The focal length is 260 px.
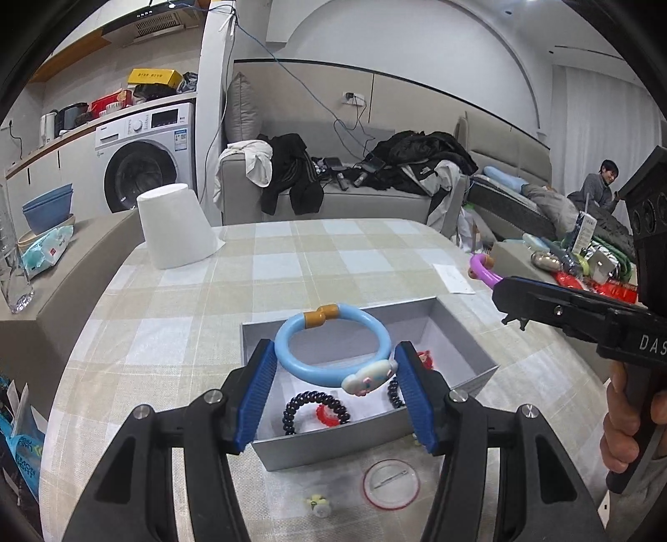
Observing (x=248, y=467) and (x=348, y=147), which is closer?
(x=248, y=467)

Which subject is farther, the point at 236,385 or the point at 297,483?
the point at 297,483

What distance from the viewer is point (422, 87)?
152.6cm

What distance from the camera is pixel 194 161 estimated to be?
106.7 cm

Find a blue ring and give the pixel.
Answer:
(331, 346)

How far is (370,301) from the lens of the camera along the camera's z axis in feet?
1.08

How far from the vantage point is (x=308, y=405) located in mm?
198

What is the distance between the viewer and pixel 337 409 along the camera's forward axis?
18.8cm

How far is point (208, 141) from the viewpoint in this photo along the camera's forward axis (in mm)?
1023

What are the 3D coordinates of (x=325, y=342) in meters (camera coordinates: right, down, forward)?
(-0.007, 0.051, 0.220)

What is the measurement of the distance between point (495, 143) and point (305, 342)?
260.8cm

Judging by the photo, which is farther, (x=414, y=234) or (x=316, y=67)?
(x=316, y=67)

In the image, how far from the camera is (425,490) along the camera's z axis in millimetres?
135

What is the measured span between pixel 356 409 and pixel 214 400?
0.15 meters

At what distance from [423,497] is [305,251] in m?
0.38

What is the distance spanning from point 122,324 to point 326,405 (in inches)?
10.44

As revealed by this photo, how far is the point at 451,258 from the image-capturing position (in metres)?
0.46

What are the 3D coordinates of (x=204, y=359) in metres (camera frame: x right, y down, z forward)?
(-0.128, 0.074, 0.223)
